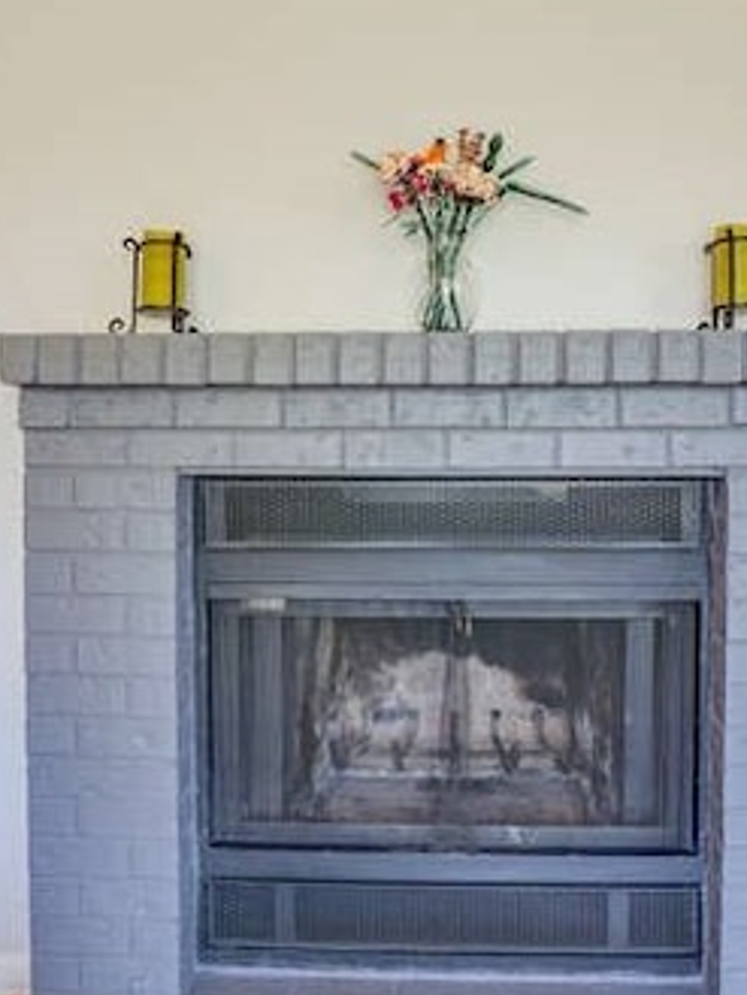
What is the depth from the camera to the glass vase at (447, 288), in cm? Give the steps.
Edge pixels: (444, 232), (444, 332)
Physical size parallel to the image plane ≈ 18.6 cm
Apparent size = 332 - 232 = 100 px
Focal length ≈ 990 px
Distance = focal length × physical size / apparent size = 990 × 18.6 / 100 = 184.1 cm
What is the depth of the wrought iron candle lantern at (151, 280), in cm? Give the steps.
Edge pixels: (170, 228), (170, 331)
Physical size parallel to the image plane ≈ 19.0 cm
Apparent size = 331 - 228 = 103 px
Distance = focal length × physical size / apparent size = 990 × 19.0 / 103 = 182.6 cm
